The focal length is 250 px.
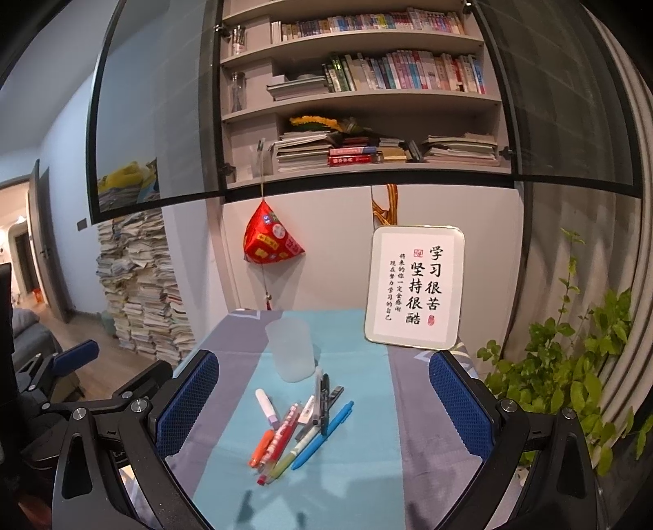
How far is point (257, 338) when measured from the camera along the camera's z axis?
1.822ft

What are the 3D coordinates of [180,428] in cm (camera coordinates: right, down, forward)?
(-5.1, 5.3, 6.6)

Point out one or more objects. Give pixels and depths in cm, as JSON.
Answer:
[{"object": "white framed calligraphy sign", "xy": [416, 287], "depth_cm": 47.0}, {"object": "frosted plastic cup", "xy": [291, 350], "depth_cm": 39.3}, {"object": "lilac cap", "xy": [273, 420], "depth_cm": 30.7}]

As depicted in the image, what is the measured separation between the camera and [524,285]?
75.2 centimetres

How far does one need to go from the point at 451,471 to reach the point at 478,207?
0.739 meters

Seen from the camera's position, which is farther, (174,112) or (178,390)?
(174,112)

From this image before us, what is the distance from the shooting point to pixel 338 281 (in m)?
0.846

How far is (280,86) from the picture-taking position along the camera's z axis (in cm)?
66.5

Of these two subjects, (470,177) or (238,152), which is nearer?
(470,177)

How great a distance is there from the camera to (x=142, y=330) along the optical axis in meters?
1.206

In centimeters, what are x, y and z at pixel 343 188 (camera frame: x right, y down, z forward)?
(5.9, -27.7, 73.8)

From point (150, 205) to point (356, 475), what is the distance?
69.2cm

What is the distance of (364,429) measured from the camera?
11.89 inches

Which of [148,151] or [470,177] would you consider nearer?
[148,151]

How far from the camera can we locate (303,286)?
2.870 feet

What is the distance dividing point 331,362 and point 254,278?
540mm

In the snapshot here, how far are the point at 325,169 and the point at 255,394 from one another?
0.659m

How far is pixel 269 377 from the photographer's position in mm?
427
